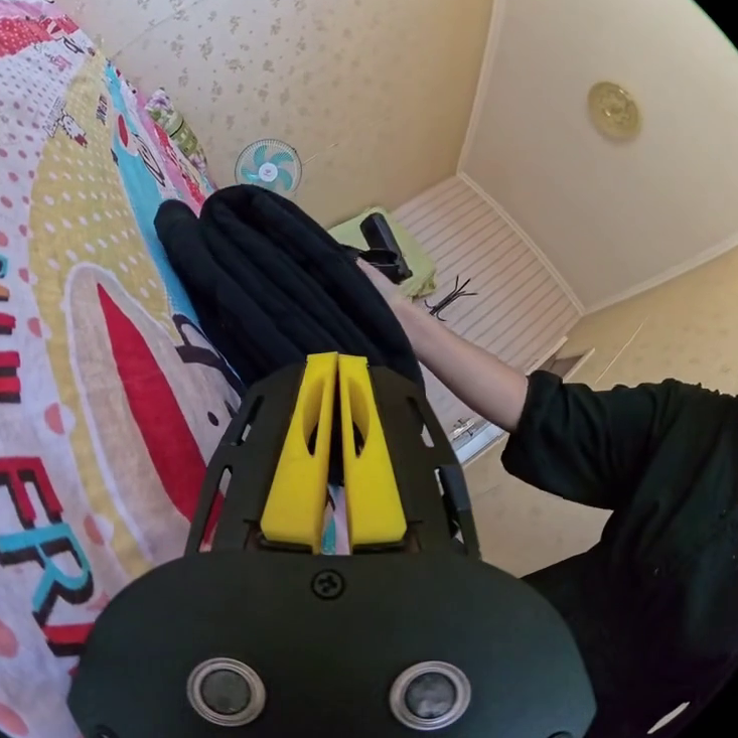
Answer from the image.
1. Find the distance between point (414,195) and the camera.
approximately 3092 millimeters
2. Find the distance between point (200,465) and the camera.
approximately 117 millimeters
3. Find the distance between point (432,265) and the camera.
approximately 2780 millimeters
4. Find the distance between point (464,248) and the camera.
approximately 3069 millimeters
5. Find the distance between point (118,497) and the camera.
approximately 65 millimeters
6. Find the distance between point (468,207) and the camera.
approximately 3125 millimeters
